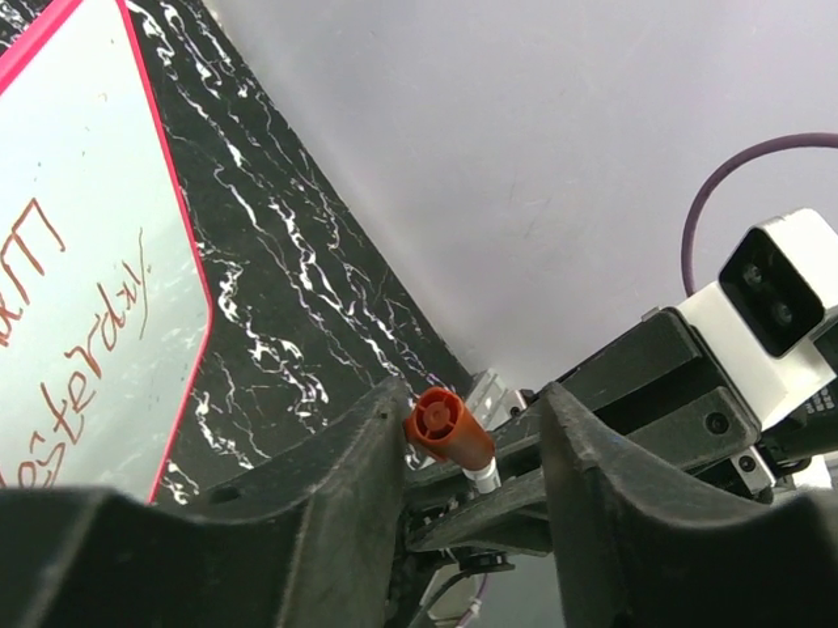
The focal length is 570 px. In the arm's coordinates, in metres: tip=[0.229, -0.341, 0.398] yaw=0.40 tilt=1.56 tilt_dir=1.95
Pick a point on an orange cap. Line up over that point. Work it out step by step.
Orange cap: at (445, 431)
Going straight down, the gripper lands at: (5, 599)
Error right in the picture ≈ -0.017 m (as if seen from straight overhead; perspective puts the point's pixel right of the landing spot)
Error up in the picture ≈ -0.022 m (as if seen from straight overhead; perspective puts the point's pixel above the landing spot)
Picture right, in the arm's axes = (cos(yaw), sin(yaw)) = (cos(0.40), sin(0.40)) = (0.921, 0.389)
Picture up, in the arm's axes = (-sin(yaw), cos(yaw)) = (-0.389, 0.921)
Move = error right × picture right + error up × picture up = -0.017 × (0.921, 0.389) + (-0.022) × (-0.389, 0.921) = (-0.007, -0.027) m
New position = tip + move = (0.229, -0.341) + (-0.007, -0.027) = (0.222, -0.368) m
Distance to move = √((-0.007)² + (-0.027)²) = 0.028 m
Lined up before moving (within 0.02 m)? 0.028 ≥ 0.02, so no
